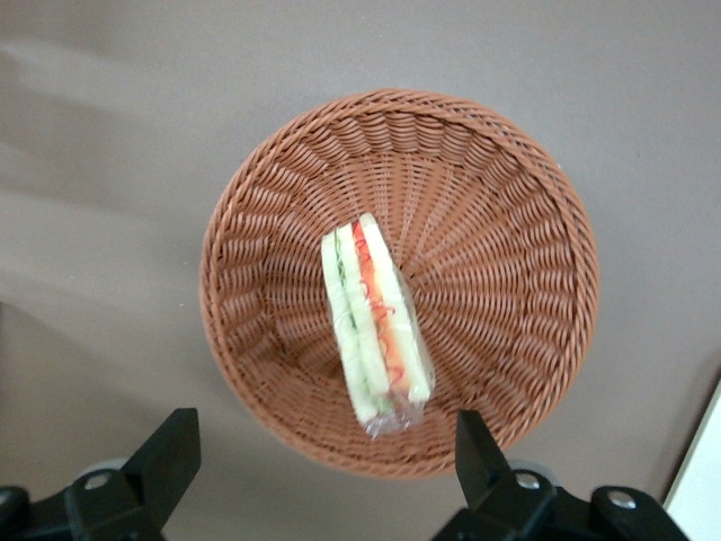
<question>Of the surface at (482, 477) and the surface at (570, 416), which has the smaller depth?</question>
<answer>surface at (482, 477)</answer>
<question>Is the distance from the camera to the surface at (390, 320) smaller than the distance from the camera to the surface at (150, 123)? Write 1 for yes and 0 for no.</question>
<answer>1</answer>
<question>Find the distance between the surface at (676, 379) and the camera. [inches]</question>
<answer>14.7</answer>
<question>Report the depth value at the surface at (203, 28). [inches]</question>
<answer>13.8</answer>
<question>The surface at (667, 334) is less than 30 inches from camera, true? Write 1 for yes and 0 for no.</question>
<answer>1</answer>
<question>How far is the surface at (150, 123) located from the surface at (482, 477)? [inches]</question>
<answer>14.8</answer>
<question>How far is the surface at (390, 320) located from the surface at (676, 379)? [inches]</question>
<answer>10.9</answer>
